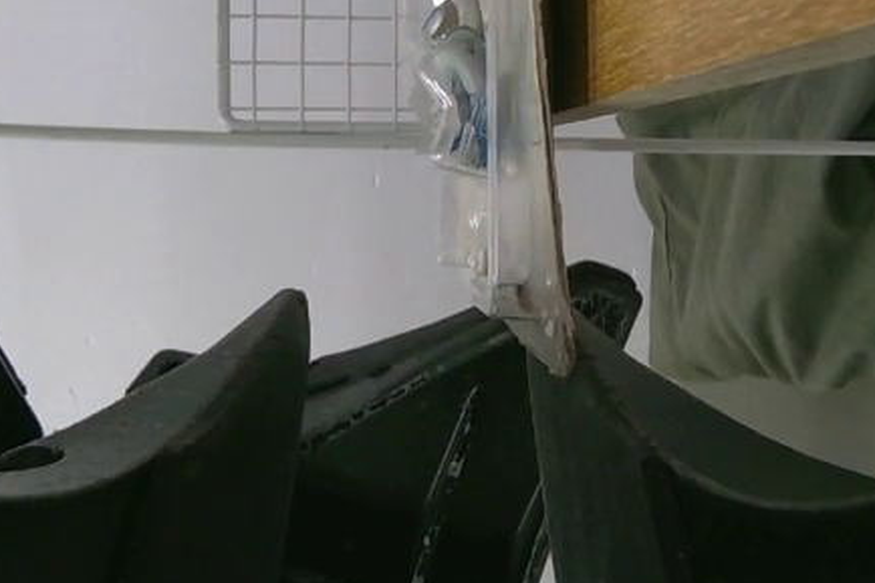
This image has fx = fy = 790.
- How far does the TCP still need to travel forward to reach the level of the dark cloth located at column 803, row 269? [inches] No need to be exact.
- 5 in
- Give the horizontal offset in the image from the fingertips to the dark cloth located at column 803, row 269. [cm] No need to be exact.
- right 17 cm
